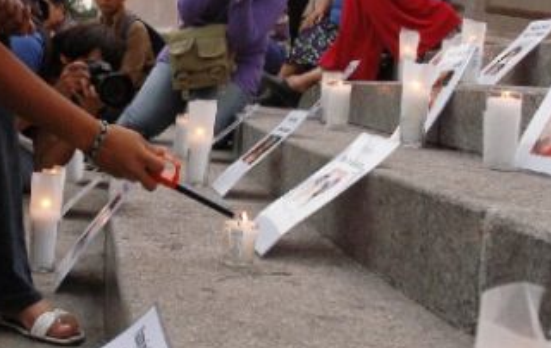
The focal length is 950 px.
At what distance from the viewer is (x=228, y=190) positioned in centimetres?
316

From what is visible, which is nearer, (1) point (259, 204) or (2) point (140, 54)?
(1) point (259, 204)

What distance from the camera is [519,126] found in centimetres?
231

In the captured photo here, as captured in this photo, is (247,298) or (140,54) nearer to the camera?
(247,298)

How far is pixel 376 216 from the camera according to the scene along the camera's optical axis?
6.91ft

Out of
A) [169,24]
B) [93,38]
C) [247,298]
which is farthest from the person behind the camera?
[169,24]

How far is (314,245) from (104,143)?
29.7 inches

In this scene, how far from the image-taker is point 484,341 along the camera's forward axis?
77 cm

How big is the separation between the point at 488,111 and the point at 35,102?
112 centimetres

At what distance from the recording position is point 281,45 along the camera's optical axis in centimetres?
644

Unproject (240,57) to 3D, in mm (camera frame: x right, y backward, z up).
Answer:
(-178, -4810, 588)

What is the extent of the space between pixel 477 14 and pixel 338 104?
2.92 m

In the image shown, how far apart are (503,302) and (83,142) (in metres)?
1.20

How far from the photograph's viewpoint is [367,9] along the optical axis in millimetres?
4983

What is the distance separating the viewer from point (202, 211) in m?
2.89

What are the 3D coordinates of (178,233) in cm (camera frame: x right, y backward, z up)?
(-25, -249, -15)

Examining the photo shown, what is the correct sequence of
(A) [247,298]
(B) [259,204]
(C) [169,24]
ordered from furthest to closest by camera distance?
(C) [169,24] → (B) [259,204] → (A) [247,298]

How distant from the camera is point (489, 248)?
1530 mm

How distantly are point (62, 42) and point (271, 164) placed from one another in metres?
1.66

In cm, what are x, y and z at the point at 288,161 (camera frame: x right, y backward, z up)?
(4, -322, 4)

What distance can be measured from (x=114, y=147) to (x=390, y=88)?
209 centimetres

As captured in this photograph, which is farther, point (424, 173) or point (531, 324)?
point (424, 173)

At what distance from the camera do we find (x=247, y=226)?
7.06 feet
